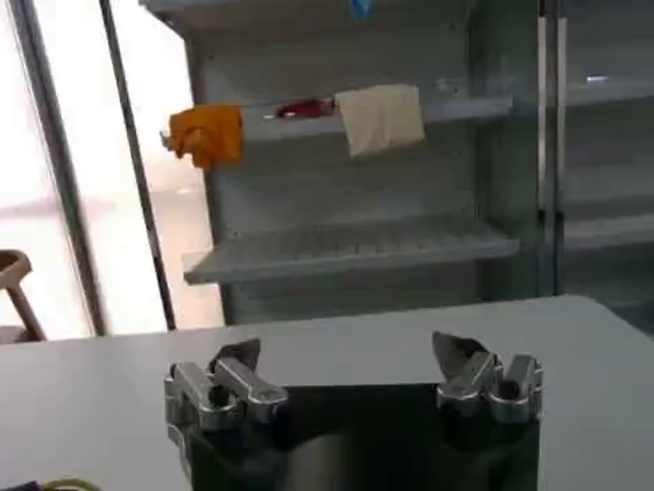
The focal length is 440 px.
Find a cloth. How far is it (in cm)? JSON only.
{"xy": [379, 110], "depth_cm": 109.2}
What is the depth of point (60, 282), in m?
1.947
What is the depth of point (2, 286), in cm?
146.6
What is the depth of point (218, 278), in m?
1.209
